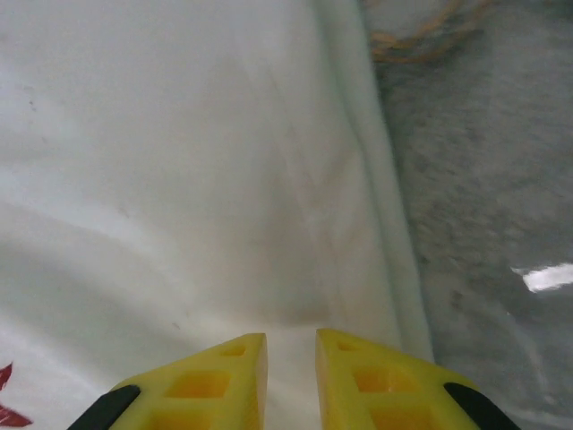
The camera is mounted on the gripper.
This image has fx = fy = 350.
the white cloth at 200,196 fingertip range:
0.049 m.
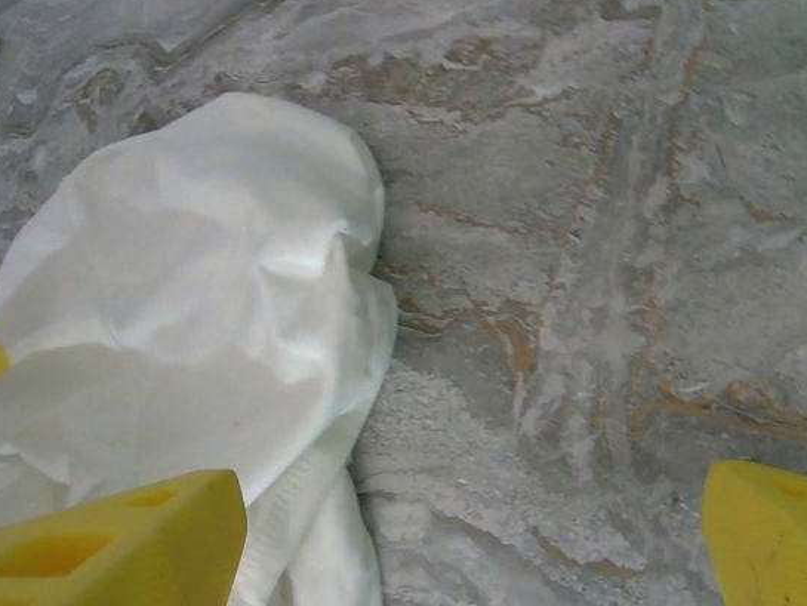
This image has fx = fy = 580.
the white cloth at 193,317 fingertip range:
0.194 m.
